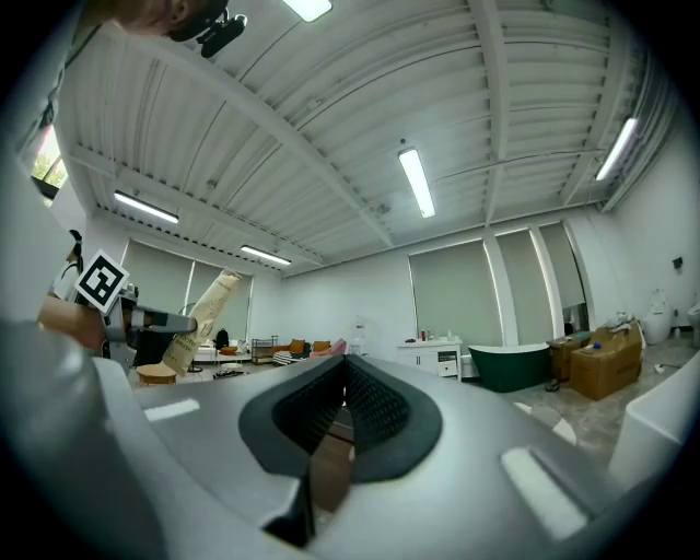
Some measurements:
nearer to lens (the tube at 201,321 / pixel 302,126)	tube at 201,321
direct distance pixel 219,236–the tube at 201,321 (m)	3.76
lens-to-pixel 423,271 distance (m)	3.09
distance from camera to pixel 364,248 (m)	3.64
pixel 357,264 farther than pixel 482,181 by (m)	2.17
